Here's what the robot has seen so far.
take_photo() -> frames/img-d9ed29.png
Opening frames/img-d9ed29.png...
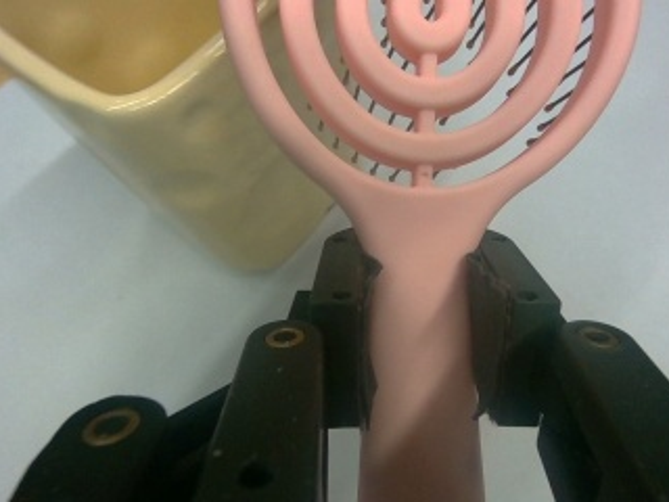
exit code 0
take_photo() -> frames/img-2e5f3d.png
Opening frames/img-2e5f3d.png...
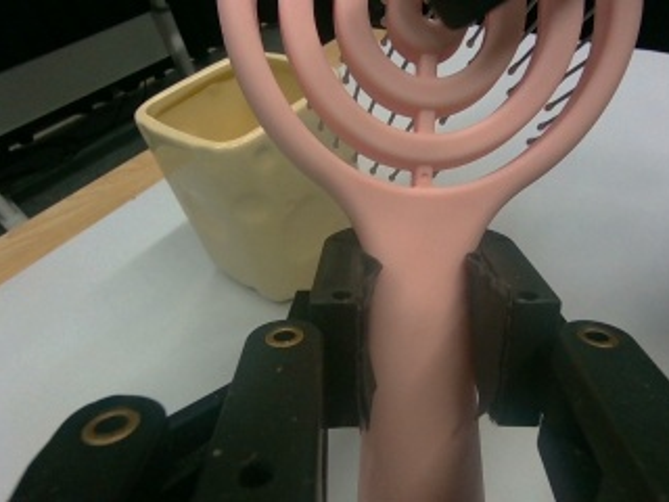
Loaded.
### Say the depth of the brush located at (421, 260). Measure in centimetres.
7.7

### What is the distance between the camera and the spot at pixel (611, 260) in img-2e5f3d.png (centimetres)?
25.0

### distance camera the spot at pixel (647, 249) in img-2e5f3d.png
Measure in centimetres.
25.1

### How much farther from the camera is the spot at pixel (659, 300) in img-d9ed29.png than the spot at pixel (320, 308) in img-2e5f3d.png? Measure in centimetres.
10.5

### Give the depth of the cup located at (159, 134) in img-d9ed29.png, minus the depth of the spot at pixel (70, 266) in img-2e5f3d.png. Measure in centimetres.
-22.5

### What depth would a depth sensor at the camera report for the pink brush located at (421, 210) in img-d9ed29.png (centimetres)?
7.2

